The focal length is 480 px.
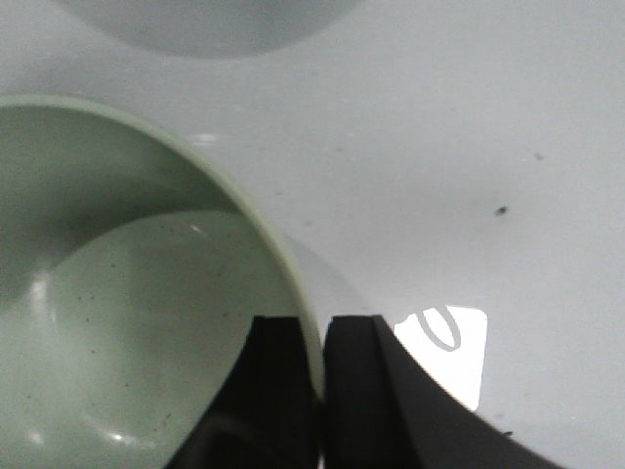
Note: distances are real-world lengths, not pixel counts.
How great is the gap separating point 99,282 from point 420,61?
13.7 cm

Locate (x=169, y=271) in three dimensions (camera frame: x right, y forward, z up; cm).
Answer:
(-4.8, 16.4, -1.6)

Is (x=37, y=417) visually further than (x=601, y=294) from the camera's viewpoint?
No

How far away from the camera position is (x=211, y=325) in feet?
0.537

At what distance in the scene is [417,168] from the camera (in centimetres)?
17.5

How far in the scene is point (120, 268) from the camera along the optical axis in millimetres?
165

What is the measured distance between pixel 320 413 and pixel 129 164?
9.9cm

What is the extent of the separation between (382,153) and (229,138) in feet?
0.186

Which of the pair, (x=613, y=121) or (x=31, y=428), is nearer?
(x=31, y=428)

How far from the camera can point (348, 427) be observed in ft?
0.256

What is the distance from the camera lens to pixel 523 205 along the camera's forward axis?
17.6cm

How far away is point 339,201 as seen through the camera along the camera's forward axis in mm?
177

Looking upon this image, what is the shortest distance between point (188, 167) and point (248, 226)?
0.028 meters

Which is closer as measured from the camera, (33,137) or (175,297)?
(33,137)

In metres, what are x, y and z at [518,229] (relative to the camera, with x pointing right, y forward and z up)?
(0.077, 0.177, -0.002)

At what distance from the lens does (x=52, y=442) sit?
15.1 centimetres

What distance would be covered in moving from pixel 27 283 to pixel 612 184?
0.205 m

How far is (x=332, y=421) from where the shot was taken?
0.080m

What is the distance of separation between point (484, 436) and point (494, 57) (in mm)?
142

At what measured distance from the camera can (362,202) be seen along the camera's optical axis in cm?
17.7

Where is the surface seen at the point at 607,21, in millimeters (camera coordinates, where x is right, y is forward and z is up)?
(104, 169, 70)
